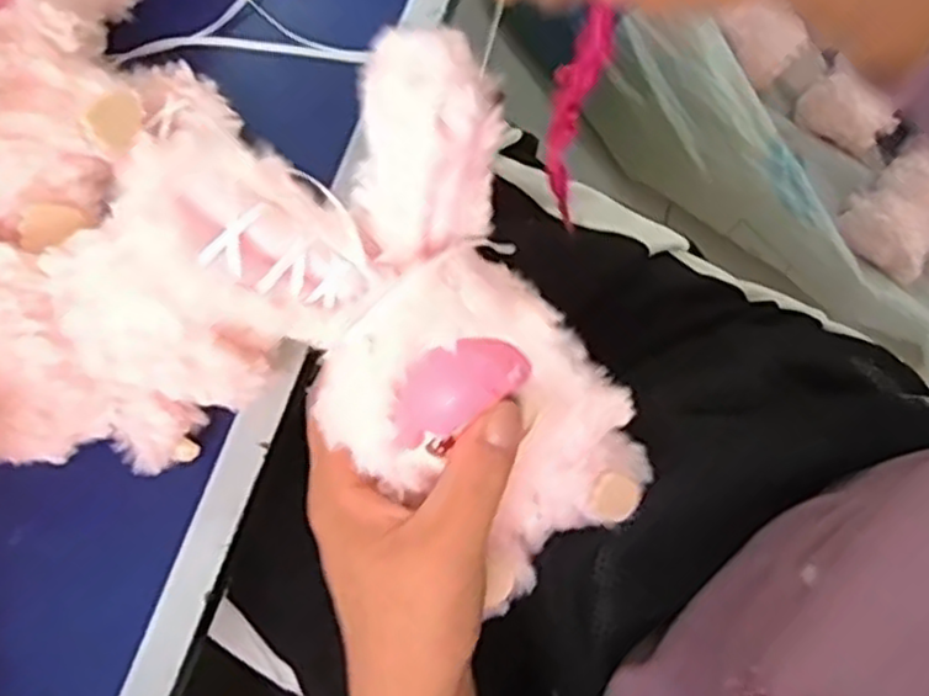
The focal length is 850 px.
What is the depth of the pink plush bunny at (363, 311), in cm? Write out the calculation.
Edges: (145, 140), (503, 613)
Physical size ≈ 23.0 cm
Apparent size = √((503 - 145)² + (613 - 140)²) = 593 px
Distance = focal length × physical size / apparent size = 850 × 23.0 / 593 = 33.0 cm
